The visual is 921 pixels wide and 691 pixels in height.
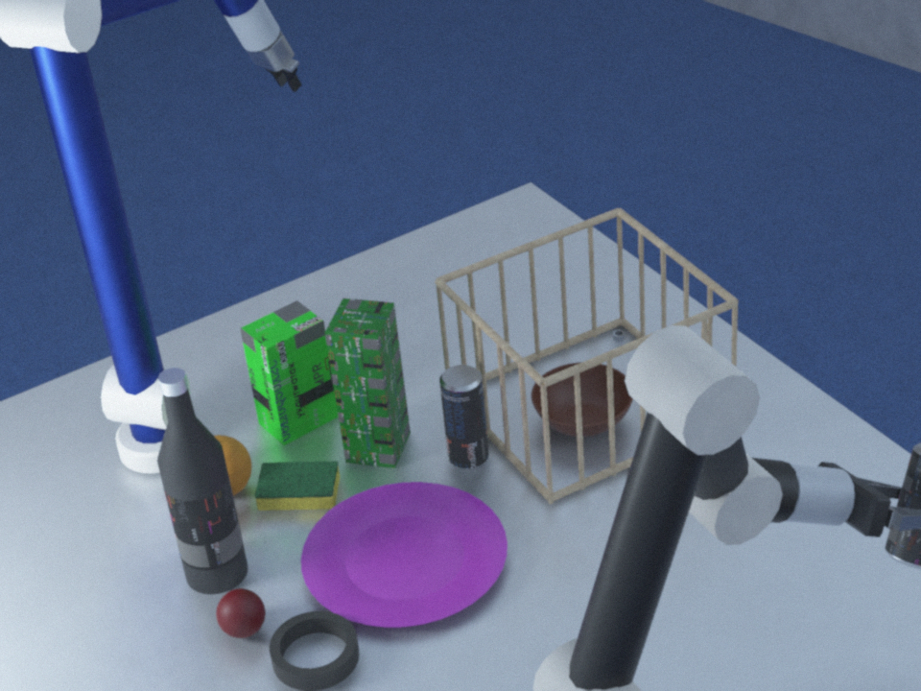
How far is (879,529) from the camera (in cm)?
171.7

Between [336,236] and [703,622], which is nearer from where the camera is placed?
[703,622]

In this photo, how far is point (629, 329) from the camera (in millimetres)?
2377

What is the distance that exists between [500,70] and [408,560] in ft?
10.08

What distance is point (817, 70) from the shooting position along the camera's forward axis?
478.2 centimetres

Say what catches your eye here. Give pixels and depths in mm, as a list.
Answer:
- box (368, 382): 2116 mm
- can (464, 416): 2125 mm

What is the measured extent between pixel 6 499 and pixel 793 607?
1005 mm

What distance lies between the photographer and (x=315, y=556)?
205.9cm

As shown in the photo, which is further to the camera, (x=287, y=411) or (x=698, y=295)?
(x=698, y=295)

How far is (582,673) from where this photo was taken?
1.63 m

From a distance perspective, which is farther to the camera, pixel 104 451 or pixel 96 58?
pixel 96 58

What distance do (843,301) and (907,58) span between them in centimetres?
114.1

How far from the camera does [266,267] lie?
4.21 metres

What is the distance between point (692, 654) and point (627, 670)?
295mm

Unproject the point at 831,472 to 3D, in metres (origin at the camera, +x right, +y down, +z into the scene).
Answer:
(0.376, 0.129, 1.736)

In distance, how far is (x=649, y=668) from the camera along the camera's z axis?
189.1 cm

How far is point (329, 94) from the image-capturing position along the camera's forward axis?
4.90 m

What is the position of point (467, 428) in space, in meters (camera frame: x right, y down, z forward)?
(0.009, 0.104, 2.137)
